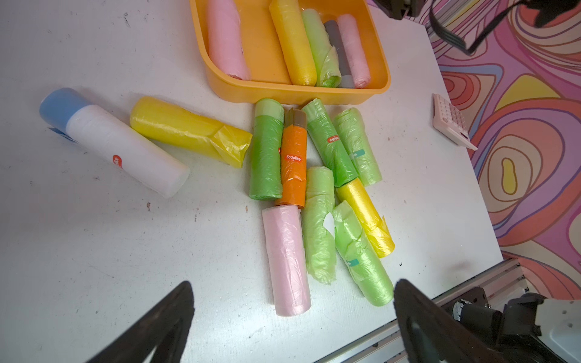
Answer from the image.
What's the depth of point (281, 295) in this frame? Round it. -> Seen from the camera, point (281, 295) lies at a depth of 10 in.
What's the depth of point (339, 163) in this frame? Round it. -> Seen from the camera, point (339, 163) lies at a depth of 13 in.
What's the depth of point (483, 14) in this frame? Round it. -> Seen from the camera, point (483, 14) lies at a depth of 23 in.
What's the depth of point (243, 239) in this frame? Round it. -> Seen from the camera, point (243, 239) lies at a depth of 11 in.
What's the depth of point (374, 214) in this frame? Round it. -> Seen from the camera, point (374, 214) lies at a depth of 13 in.
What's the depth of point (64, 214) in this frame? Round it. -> Seen from the camera, point (64, 214) lies at a depth of 9 in.
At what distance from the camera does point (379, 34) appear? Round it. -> Measured from the camera, point (379, 34) is 22 in away.
